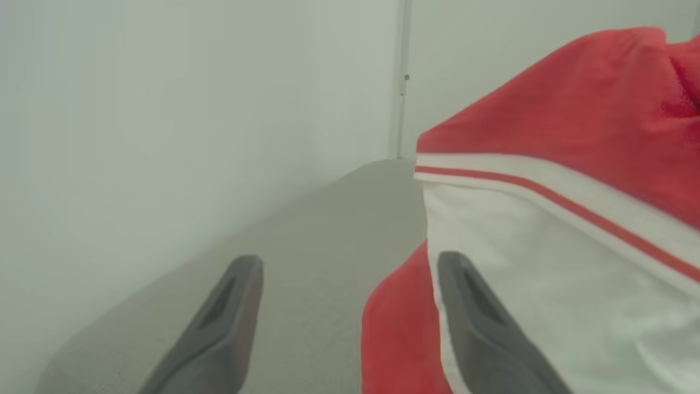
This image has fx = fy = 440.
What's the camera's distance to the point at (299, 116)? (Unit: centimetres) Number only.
109.2
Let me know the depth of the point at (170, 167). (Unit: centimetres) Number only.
75.6
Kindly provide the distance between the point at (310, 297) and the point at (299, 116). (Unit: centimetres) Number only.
64.6
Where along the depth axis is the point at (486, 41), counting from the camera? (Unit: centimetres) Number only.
121.9
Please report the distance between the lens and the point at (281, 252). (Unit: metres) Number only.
0.663
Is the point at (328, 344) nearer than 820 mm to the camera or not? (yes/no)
Yes.
